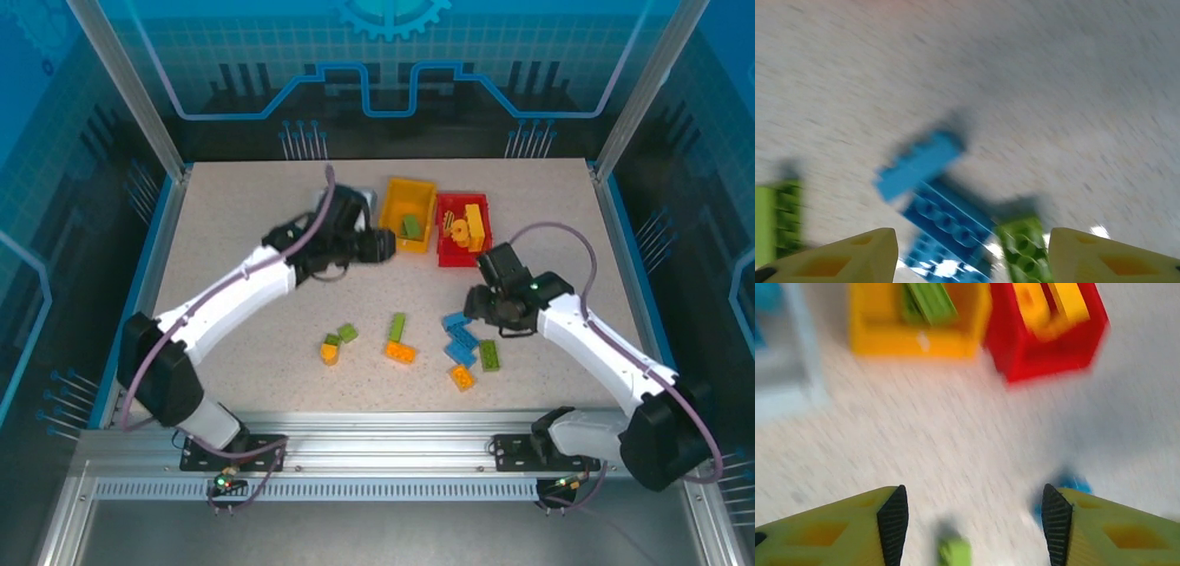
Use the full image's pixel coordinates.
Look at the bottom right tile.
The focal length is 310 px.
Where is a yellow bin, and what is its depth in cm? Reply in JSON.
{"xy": [869, 295], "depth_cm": 32.0}
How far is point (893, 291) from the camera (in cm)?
33.1
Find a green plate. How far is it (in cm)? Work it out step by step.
Location: (926, 291)
Edges: (901, 294), (946, 292)
Span in pixels = √((946 - 901)² + (294 - 292)²) = 45 px
Physical span ≈ 4.5 cm
Distance from the camera = focal length · physical span / span in pixels = 310 · 4.5 / 45 = 31.0 cm
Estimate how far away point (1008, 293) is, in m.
0.29
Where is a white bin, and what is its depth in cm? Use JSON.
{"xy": [794, 319], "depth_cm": 21.6}
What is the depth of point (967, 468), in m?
0.32
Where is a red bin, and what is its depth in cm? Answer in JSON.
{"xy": [1050, 358], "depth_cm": 33.8}
